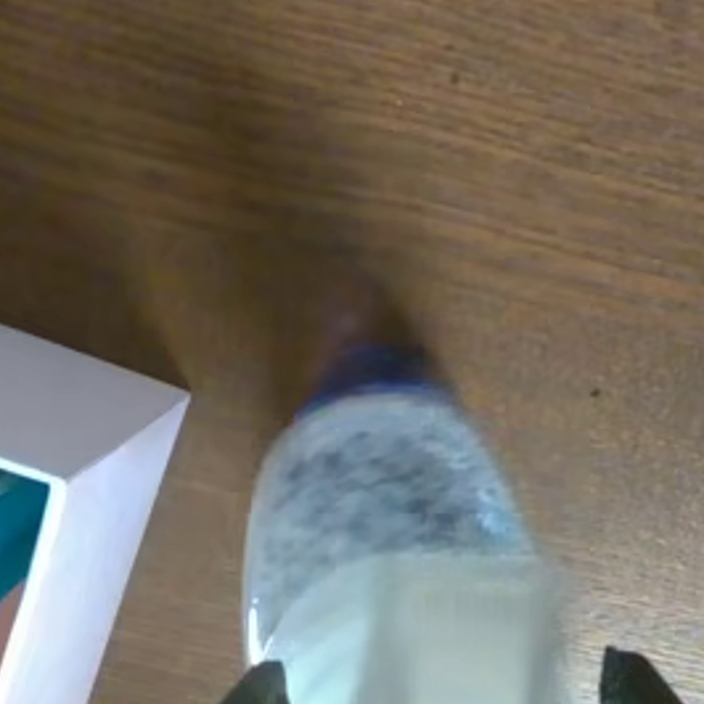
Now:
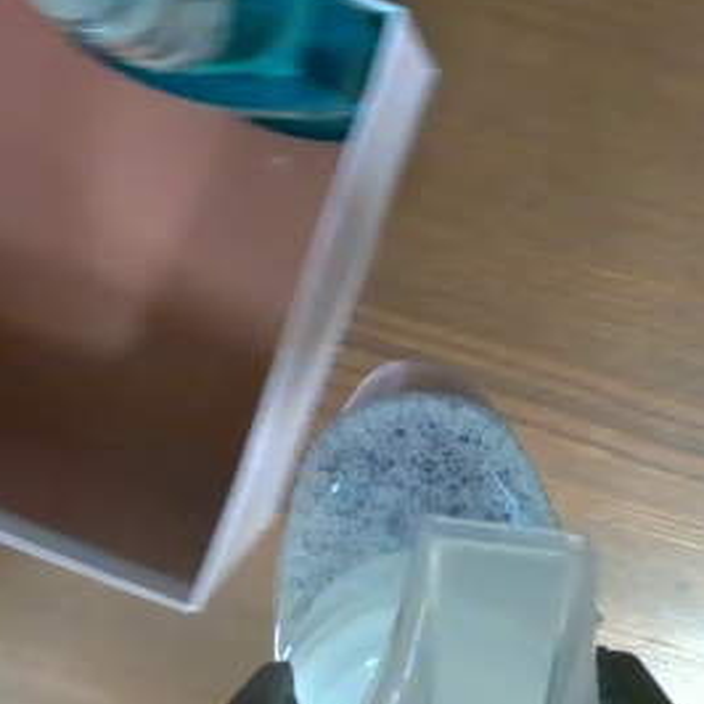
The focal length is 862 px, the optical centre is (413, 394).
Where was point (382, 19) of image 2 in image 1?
[35, 480]
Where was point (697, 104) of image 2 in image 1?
[562, 436]
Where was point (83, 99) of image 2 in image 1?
out of view
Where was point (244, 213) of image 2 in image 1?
out of view
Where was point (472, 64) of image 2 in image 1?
[247, 383]
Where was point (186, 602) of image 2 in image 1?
out of view
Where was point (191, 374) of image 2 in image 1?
out of view
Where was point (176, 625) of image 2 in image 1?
out of view
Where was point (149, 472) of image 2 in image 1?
out of view
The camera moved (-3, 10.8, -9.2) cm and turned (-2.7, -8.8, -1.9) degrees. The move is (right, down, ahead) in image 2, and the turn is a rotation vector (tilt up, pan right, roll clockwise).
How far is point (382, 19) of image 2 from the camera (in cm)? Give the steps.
Match in image 1: (35, 480)
Lens distortion: small
Without the rotation = (35, 480) rotated by (2.7, 8.8, 1.9) degrees = (183, 426)
Shift in y = 426 - 19 = 407 px
Pixels from centre = 426 - 394 = 32 px
Depth = (focal length · move down - pixels from centre · move ahead) / shift = (862 · 10.8 - 32 · (-9.2)) / 407 = (9309.6 - (-294.4)) / 407 = 9604 / 407 = 23.6 cm
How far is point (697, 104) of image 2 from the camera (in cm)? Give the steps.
Match in image 1: (562, 436)
Lens distortion: small
Without the rotation = (562, 436) rotated by (2.7, 8.8, 1.9) degrees = (702, 403)
Shift in y = 403 - 104 = 299 px
Pixels from centre = 403 - 394 = 9 px
Depth = (focal length · move down - pixels from centre · move ahead) / shift = (862 · 10.8 - 9 · (-9.2)) / 299 = (9309.6 - (-82.8)) / 299 = 9392.4 / 299 = 31.4 cm
